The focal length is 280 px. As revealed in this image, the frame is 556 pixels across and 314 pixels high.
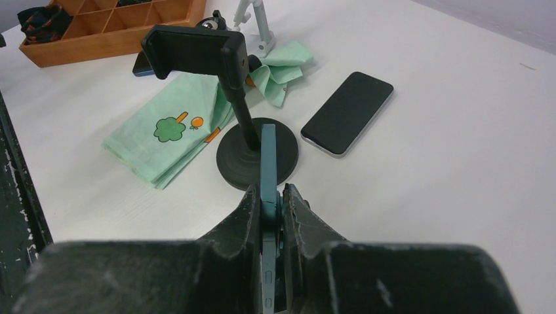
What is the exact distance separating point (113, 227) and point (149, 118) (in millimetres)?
175

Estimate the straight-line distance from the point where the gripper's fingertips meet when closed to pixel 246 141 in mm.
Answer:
217

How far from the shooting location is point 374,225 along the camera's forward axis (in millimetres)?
322

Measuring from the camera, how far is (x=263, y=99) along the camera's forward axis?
448mm

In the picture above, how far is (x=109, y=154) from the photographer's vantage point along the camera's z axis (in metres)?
0.434

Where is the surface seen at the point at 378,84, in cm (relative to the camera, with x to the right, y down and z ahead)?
(15.1, -10.9, 41.8)

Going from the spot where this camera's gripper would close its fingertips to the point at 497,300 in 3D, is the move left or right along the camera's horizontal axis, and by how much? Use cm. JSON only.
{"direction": "right", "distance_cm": 2.6}

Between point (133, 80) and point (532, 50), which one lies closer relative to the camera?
point (532, 50)

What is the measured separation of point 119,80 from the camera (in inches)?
20.75

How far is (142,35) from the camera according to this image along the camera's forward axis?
1.742 ft

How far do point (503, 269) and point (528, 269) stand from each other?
0.023 meters

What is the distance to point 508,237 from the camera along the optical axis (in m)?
0.296

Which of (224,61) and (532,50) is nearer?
(224,61)

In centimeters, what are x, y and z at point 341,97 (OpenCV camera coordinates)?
(9.6, -8.9, 41.6)

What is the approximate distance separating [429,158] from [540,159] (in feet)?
0.405

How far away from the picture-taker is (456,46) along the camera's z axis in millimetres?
449

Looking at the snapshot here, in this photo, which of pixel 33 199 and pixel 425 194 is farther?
pixel 33 199

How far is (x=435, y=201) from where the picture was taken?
1.072ft

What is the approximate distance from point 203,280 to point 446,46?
1.772 feet

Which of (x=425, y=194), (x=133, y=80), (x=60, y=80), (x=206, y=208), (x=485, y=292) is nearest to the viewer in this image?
(x=485, y=292)

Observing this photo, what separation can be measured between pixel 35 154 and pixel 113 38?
24.9cm

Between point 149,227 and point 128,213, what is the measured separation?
4.1 centimetres

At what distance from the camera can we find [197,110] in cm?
44.4

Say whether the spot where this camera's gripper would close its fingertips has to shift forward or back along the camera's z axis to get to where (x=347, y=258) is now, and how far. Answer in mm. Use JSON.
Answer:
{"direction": "back", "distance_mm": 116}

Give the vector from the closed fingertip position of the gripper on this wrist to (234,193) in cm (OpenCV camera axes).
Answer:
(-5.3, 2.9, 21.9)

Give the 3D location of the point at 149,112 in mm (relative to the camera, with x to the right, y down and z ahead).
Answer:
(-204, -74, 454)

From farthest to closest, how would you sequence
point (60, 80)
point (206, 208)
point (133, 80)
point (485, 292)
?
point (60, 80)
point (133, 80)
point (206, 208)
point (485, 292)
